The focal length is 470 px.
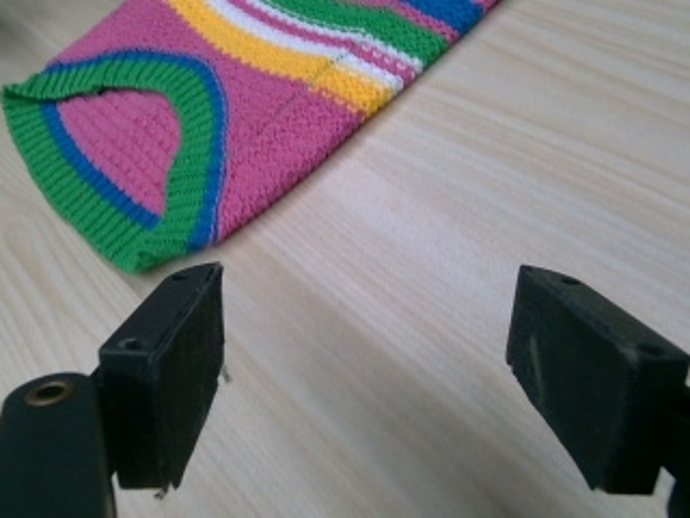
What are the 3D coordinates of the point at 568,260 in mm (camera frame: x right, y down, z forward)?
(63, 0, 137)

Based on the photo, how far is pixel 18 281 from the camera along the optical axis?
0.17m

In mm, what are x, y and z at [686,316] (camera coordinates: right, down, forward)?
(87, 15, 124)

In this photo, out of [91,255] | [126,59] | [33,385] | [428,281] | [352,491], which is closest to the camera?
[33,385]

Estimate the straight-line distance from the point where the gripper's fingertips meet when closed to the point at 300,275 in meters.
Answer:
0.04

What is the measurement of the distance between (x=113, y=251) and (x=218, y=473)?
3.49 inches

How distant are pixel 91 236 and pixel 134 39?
0.353ft

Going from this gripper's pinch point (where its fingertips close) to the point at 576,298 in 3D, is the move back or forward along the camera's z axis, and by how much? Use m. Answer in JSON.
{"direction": "back", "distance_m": 0.031}

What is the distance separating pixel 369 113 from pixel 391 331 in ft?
0.27

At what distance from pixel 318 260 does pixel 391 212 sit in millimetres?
29

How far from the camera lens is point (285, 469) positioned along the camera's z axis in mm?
126

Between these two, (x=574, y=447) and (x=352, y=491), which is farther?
(x=352, y=491)

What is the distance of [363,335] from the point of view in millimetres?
139

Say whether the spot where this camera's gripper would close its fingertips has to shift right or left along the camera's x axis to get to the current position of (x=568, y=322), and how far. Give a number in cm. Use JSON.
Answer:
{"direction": "right", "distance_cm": 3.4}

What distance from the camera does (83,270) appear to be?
171 mm

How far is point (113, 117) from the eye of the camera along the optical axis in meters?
0.20

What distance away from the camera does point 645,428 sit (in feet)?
0.22

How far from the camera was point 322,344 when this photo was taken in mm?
140

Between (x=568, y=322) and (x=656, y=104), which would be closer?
(x=568, y=322)

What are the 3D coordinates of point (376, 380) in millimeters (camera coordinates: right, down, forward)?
(9, 34, 132)

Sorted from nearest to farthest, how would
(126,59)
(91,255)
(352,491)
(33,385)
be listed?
(33,385) → (352,491) → (91,255) → (126,59)

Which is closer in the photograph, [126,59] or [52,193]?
[52,193]

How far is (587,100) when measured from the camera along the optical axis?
16.0 cm

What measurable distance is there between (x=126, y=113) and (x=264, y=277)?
0.363ft

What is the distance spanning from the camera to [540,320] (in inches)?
3.47

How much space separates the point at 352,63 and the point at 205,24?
82mm

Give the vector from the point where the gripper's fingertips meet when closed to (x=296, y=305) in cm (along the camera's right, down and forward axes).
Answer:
(-1.8, 0.8, 3.5)
